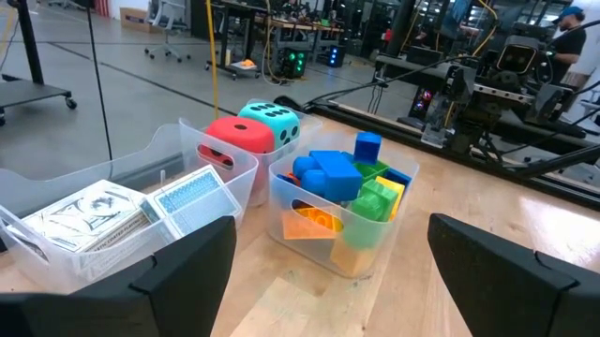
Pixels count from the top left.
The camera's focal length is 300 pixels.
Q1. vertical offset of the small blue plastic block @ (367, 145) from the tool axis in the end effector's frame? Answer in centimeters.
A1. down: 4.1 cm

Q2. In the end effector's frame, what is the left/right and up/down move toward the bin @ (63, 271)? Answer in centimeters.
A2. left: 18.2 cm and down: 8.5 cm

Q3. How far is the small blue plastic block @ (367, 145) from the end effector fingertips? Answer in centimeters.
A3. 27.7 cm

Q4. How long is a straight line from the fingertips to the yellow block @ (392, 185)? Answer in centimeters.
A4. 24.6 cm

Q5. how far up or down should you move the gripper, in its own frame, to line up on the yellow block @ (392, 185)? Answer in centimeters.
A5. down: 7.5 cm

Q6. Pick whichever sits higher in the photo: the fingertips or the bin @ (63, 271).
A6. the fingertips

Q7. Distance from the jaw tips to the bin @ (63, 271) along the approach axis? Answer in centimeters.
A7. 8.1 cm

